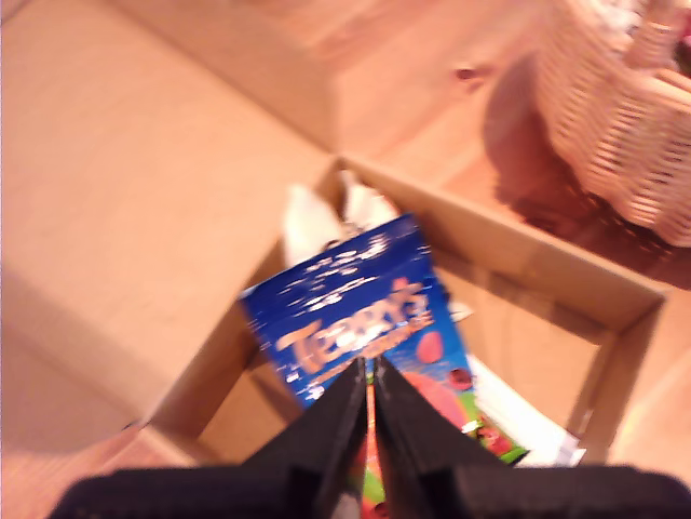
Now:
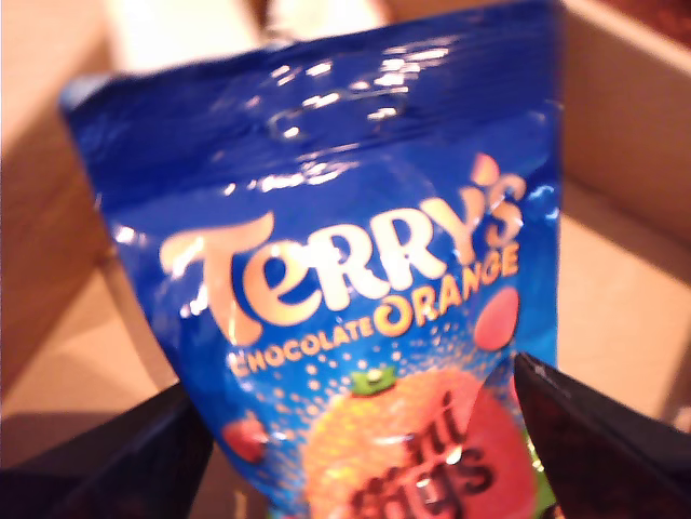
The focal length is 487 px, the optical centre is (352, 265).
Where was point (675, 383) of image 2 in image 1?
[579, 400]
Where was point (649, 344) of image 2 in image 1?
[561, 378]
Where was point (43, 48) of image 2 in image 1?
[251, 250]
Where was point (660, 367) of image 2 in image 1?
[569, 391]
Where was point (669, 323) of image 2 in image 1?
[574, 366]
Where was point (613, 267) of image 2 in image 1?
[538, 334]
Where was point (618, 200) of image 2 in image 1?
[539, 295]
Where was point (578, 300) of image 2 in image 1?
[516, 353]
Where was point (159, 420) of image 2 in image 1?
on the gripper
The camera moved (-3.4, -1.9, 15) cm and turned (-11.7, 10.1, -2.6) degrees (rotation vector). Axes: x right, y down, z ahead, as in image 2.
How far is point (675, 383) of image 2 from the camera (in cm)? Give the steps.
Match in image 1: (579, 400)
Lens distortion: small
Corrected for the turn = (579, 400) rotated by (11.7, -10.1, 2.6) degrees = (472, 300)
Disparity in x = 472 − 675 = -203 px
Pixels from centre = 472 − 352 = 120 px
Depth = (focal length × move right − pixels from centre × move ahead) / disparity = (487 × (-3.4) − 120 × 15) / (-203) = (-1655.8 − 1800) / (-203) = -3455.8 / (-203) = 17.0 cm
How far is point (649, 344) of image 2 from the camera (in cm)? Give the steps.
Match in image 1: (561, 378)
Lens distortion: small
Corrected for the turn = (561, 378) rotated by (11.7, -10.1, 2.6) degrees = (459, 280)
Disparity in x = 459 − 649 = -190 px
Pixels from centre = 459 − 352 = 107 px
Depth = (focal length × move right − pixels from centre × move ahead) / disparity = (487 × (-3.4) − 107 × 15) / (-190) = (-1655.8 − 1605) / (-190) = -3260.8 / (-190) = 17.2 cm
